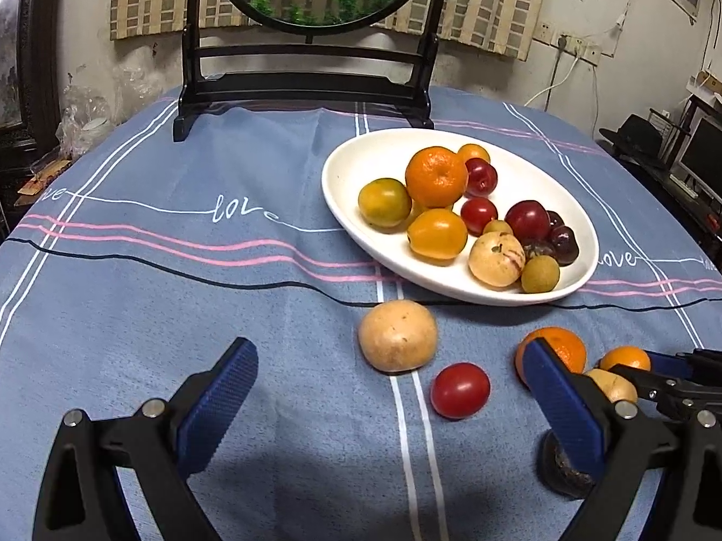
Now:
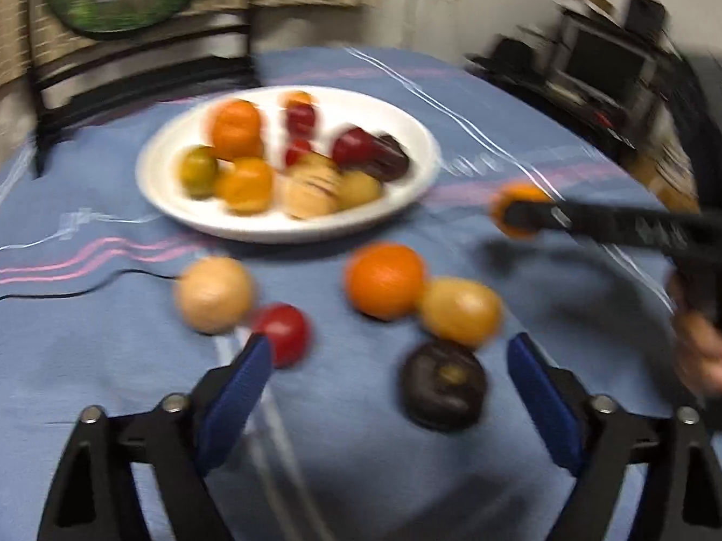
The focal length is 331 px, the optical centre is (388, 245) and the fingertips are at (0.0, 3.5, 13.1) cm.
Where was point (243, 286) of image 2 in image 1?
[433, 337]
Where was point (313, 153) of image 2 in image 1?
[497, 218]
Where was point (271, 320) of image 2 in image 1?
[463, 379]
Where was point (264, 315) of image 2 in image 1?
[449, 370]
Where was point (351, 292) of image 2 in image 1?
[519, 364]
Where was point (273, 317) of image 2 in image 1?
[465, 376]
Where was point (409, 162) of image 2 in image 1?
[577, 249]
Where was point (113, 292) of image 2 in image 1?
[275, 299]
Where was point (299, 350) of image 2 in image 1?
[478, 409]
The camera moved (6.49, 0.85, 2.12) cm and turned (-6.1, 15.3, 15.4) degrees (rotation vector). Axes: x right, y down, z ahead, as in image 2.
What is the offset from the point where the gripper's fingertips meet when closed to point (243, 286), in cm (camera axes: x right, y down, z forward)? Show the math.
Match in image 1: (433, 337)
Lens distortion: too large to triangulate
Estimated depth ≈ 16.3 cm
Right of the camera ≈ -7.7 cm
Down from the camera ≈ 2.2 cm
Offset = (right, down, depth) − fingertips = (-7.7, 2.2, 16.3) − (0.0, 3.5, 13.1) = (-7.7, -1.3, 3.2) cm
Between the fingers? no
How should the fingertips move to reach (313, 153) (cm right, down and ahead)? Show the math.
Match in image 1: (497, 218)
Lens distortion: too large to triangulate
Estimated depth ≈ 24.9 cm
Right of the camera ≈ -5.9 cm
Down from the camera ≈ -7.2 cm
Offset = (right, down, depth) − fingertips = (-5.9, -7.2, 24.9) − (0.0, 3.5, 13.1) = (-5.9, -10.7, 11.8) cm
Between the fingers? no
